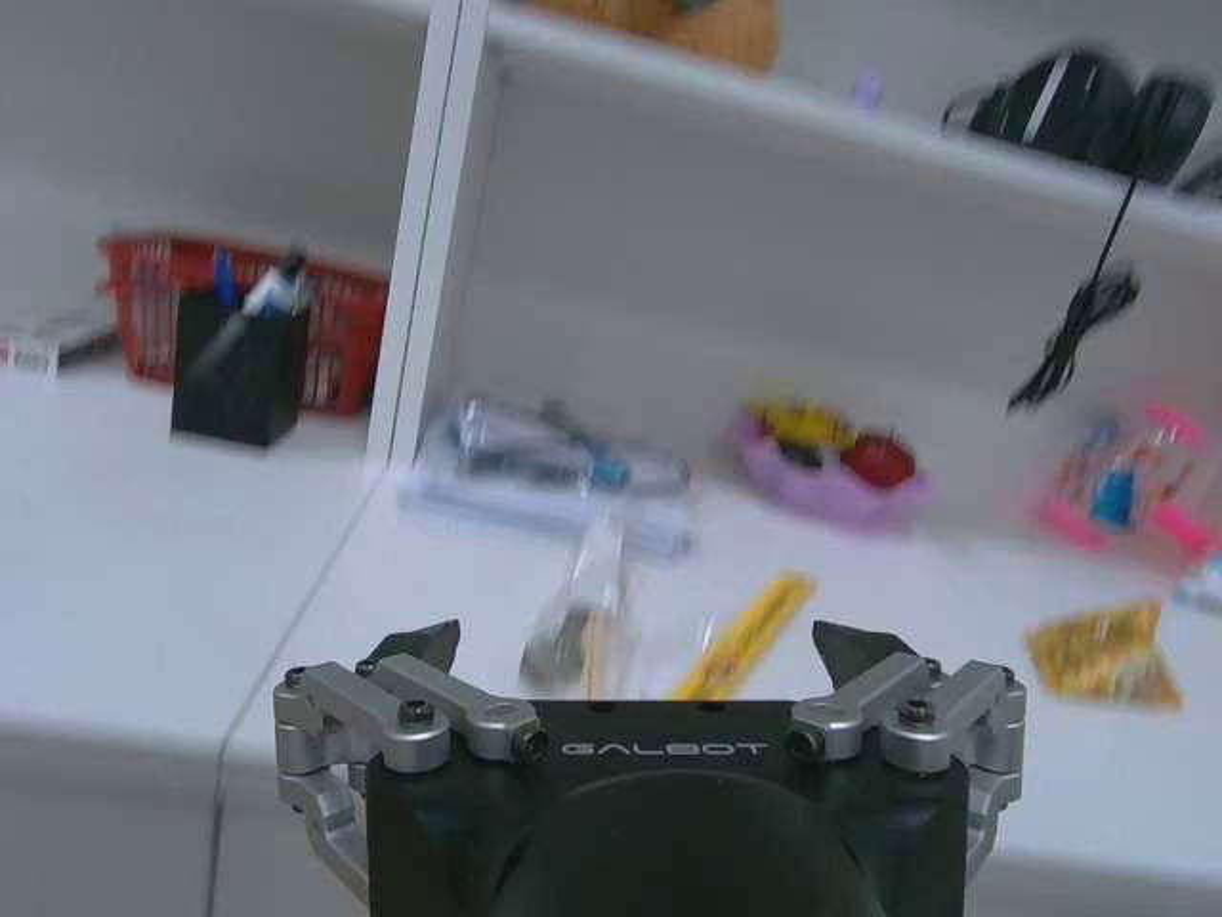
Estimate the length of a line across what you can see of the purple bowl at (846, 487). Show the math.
Actual size ≈ 18.8 cm
Edges: (738, 450), (917, 511)
Apparent size = √((917 - 738)² + (511 - 450)²) = 189 px
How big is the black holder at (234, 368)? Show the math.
Actual size ≈ 8.9 cm
Edges: (177, 363), (302, 374)
Apparent size = √((302 - 177)² + (374 - 363)²) = 125 px
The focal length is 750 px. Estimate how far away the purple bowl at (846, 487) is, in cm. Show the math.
Depth = focal length × actual size / apparent size = 750 × 18.8 / 189 = 74.6 cm
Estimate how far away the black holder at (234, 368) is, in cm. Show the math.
Depth = focal length × actual size / apparent size = 750 × 8.9 / 125 = 53.4 cm
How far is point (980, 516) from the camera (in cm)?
87.7
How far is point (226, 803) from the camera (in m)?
0.303
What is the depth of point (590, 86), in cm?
63.5
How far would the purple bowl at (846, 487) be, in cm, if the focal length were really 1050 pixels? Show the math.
Depth = focal length × actual size / apparent size = 1050 × 18.8 / 189 = 104.4 cm
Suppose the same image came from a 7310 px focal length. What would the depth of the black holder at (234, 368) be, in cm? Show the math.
Depth = focal length × actual size / apparent size = 7310 × 8.9 / 125 = 520.5 cm
